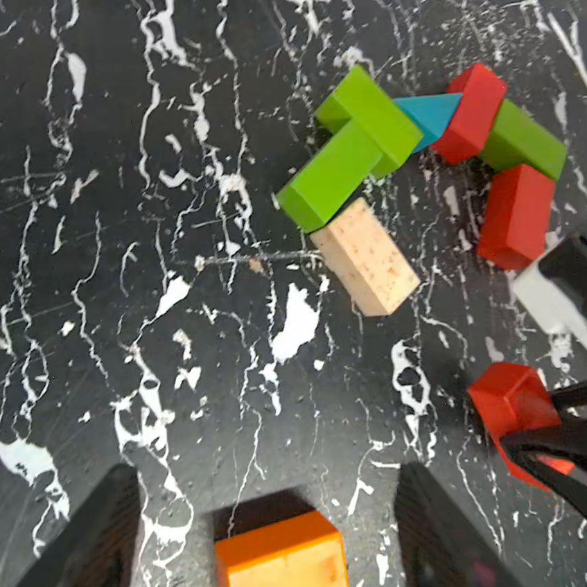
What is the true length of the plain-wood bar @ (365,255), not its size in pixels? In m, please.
Approximately 0.059 m.
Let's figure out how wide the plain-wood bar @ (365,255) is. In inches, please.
Approximately 1.5 in.
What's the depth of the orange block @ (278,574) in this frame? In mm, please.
Approximately 214 mm.
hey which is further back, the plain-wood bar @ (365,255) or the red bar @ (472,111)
The red bar.
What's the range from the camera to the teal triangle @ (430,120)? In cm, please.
Approximately 29.4 cm.
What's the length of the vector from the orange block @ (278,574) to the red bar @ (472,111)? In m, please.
Approximately 0.273 m.
